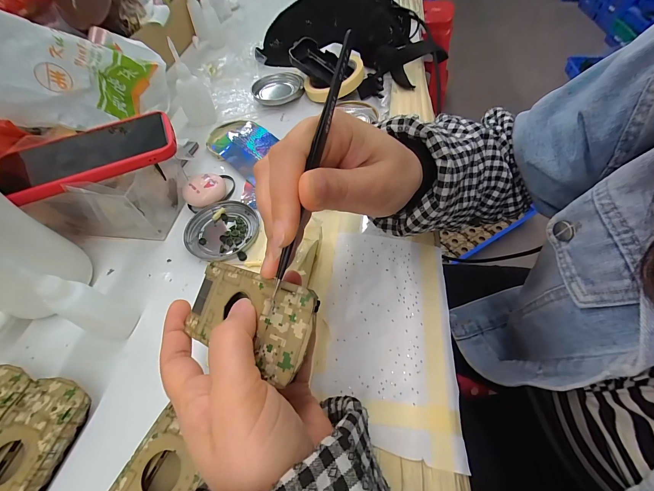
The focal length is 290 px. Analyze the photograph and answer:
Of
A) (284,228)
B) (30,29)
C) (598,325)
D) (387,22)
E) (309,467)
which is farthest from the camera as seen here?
(387,22)

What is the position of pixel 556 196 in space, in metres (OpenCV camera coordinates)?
(0.219, -0.047, 0.276)

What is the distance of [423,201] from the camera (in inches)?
8.78

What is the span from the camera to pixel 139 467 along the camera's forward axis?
0.610 ft

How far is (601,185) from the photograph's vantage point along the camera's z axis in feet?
0.659

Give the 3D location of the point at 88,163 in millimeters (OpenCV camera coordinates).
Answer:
(-334, -115, 406)

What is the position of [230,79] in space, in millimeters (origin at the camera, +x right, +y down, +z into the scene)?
(-178, -306, 536)

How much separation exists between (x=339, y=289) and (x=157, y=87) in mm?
401

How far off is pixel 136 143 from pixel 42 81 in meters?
0.112

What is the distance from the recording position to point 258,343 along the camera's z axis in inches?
5.80

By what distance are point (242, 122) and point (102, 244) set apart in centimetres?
24.9

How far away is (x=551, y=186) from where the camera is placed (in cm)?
27.1

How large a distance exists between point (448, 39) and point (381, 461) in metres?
1.883

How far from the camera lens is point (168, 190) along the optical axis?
1.076ft

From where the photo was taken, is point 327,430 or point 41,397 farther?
point 41,397

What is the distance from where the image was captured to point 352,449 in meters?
0.113

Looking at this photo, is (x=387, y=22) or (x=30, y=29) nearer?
(x=30, y=29)

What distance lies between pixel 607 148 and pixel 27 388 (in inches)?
18.66

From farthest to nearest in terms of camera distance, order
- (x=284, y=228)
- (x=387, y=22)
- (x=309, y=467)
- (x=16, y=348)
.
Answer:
1. (x=387, y=22)
2. (x=16, y=348)
3. (x=284, y=228)
4. (x=309, y=467)

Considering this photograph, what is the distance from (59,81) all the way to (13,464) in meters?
0.371

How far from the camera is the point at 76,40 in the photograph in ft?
1.042

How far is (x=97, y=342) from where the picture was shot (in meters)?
0.258

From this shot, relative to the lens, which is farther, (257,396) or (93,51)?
(93,51)
